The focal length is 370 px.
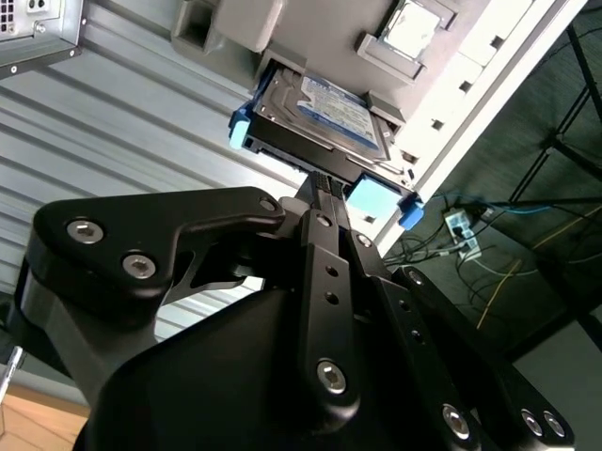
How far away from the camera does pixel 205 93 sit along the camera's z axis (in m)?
0.34

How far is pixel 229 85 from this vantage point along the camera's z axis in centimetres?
34.0

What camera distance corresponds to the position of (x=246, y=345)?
0.07m

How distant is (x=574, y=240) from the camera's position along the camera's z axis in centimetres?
136.8

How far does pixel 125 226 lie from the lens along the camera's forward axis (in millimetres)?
79

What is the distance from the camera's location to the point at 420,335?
0.09 m

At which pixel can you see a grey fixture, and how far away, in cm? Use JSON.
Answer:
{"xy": [235, 24], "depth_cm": 18.1}

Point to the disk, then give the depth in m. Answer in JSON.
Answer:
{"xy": [325, 108], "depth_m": 0.252}

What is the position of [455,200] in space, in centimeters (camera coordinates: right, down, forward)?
(55.9, -8.3, 133.0)

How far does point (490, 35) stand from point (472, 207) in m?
1.11

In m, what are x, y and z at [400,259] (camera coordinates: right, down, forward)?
(0.401, 0.144, 1.488)

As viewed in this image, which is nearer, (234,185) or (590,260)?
(234,185)

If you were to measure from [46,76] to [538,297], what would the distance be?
1.77 metres

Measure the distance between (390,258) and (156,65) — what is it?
1289mm

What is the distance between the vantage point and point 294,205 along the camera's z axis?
138mm

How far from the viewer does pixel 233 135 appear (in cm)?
19.1

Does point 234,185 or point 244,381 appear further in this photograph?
point 234,185

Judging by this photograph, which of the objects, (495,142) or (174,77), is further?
(495,142)

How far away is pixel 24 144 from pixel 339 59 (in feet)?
1.09
